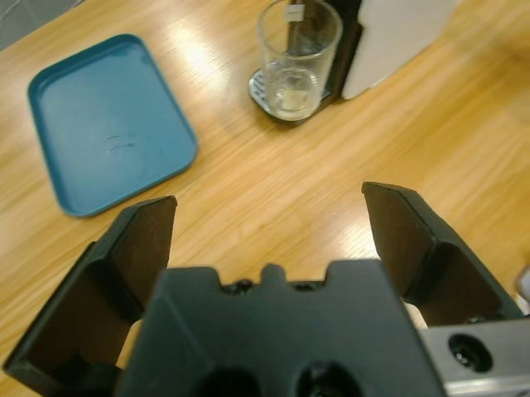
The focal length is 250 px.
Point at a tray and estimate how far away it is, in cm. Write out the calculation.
Pixel: (117, 136)
Opposite edges: (44, 154), (170, 92)
Apparent size = √((170 - 44)² + (154 - 92)²) = 140 px
Actual size ≈ 17.1 cm
Depth = focal length · actual size / apparent size = 250 · 17.1 / 140 = 30.5 cm
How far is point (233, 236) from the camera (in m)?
0.27
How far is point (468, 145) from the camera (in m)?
0.30
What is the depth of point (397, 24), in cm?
23.9
